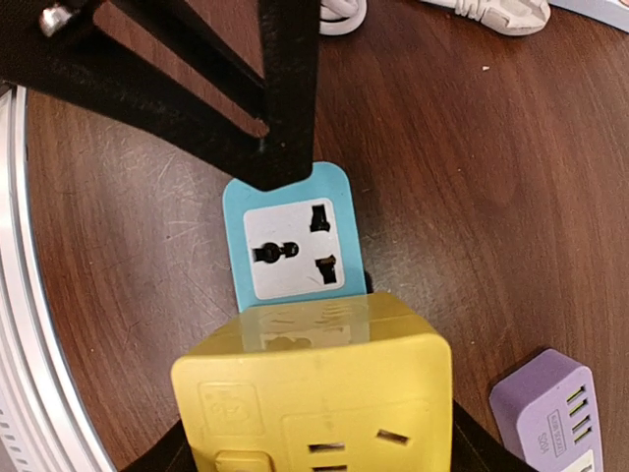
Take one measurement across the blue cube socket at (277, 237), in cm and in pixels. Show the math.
Actual size ≈ 4.8 cm
Edge pixels: (229, 245), (356, 225)
Size in the image = √((356 - 229)² + (245 - 225)²) = 129 px
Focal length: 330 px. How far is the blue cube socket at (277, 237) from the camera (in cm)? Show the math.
Distance = focal length · actual size / size in the image = 330 · 4.8 / 129 = 12.3 cm
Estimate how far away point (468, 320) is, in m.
0.150
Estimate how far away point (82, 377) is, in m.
0.154
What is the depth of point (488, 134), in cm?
15.3
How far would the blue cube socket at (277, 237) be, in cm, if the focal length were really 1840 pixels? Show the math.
Distance = focal length · actual size / size in the image = 1840 · 4.8 / 129 = 68.5 cm
